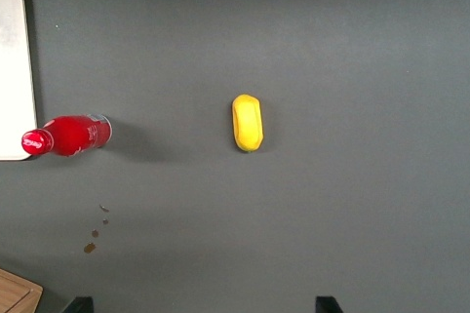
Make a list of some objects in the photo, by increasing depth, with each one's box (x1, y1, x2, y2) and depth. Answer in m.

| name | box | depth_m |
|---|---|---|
| red bottle | [21, 114, 112, 156] | 0.454 |
| yellow block | [232, 95, 263, 152] | 0.529 |

